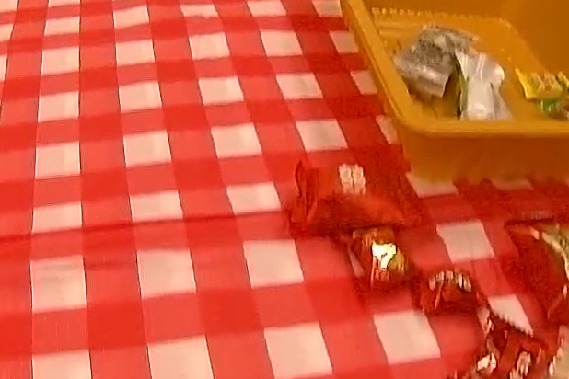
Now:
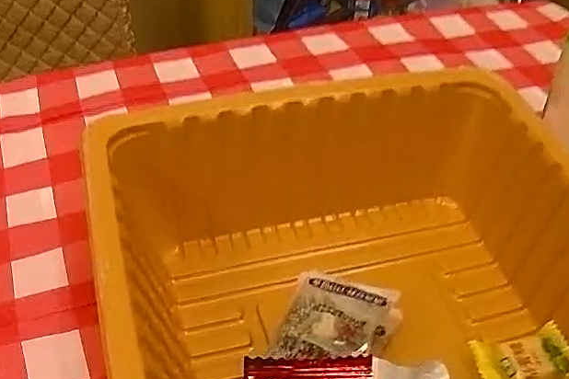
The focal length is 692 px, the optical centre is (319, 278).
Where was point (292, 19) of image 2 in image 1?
out of view
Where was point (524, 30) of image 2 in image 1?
out of view
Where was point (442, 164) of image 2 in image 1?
out of view
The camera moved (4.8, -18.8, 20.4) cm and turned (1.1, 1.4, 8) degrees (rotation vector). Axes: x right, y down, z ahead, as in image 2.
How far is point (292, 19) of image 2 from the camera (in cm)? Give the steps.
Match in image 1: out of view, so can't triangulate
Depth ≈ 92.1 cm
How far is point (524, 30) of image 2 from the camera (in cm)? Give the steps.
Match in image 1: out of view, so can't triangulate
Depth ≈ 50.0 cm
